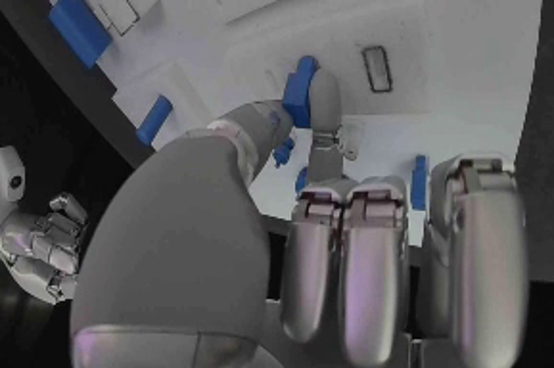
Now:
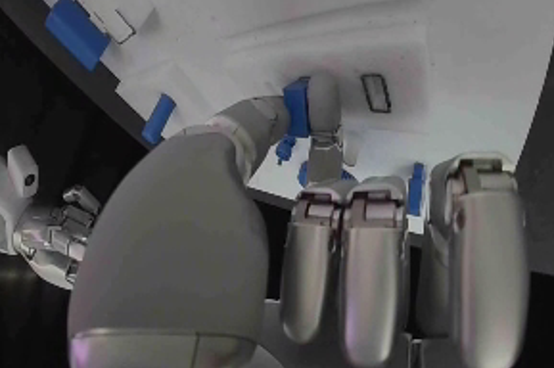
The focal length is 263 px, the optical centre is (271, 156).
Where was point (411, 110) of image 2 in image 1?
[412, 84]
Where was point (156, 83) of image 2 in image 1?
[154, 84]
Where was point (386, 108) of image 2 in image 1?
[387, 86]
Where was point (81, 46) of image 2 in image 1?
[82, 42]
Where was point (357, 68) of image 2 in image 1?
[358, 40]
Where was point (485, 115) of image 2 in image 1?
[485, 88]
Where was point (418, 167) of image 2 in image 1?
[420, 160]
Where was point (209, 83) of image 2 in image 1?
[208, 82]
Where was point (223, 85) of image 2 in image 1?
[222, 83]
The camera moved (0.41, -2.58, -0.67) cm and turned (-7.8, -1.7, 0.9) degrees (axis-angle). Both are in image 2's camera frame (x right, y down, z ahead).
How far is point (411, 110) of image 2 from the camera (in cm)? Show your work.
Same point in image 1: (412, 84)
Lens distortion: too large to triangulate
Depth ≈ 11.3 cm
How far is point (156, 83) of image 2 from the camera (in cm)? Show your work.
Same point in image 1: (154, 84)
Lens distortion: too large to triangulate
Depth ≈ 20.9 cm
